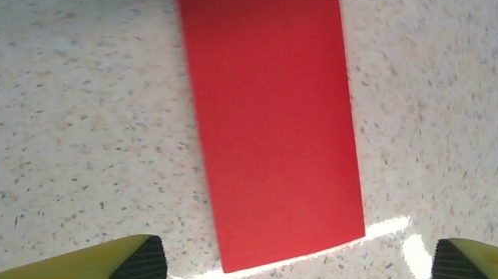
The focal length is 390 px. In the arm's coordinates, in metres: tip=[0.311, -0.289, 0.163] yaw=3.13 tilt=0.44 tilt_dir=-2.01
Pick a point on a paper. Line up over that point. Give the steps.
Paper: pixel (269, 98)
Going straight down, the gripper lands at: (254, 149)
Offset right in the image ≈ 0.010 m
Offset up in the image ≈ 0.031 m
Image right, in the arm's axes = (cos(yaw), sin(yaw)) = (cos(3.13), sin(3.13)) = (-1.000, 0.012)
Image up, in the arm's axes = (-sin(yaw), cos(yaw)) = (-0.012, -1.000)
Move = offset right × image right + offset up × image up = 0.010 × (-1.000, 0.012) + 0.031 × (-0.012, -1.000) = (-0.010, -0.031) m
Goal = tip + move = (0.311, -0.289) + (-0.010, -0.031) = (0.301, -0.320) m
Distance to move = √((-0.010)² + (-0.031)²) = 0.033 m
Already lined up (within 0.02 m)? 0.033 ≥ 0.02, so no
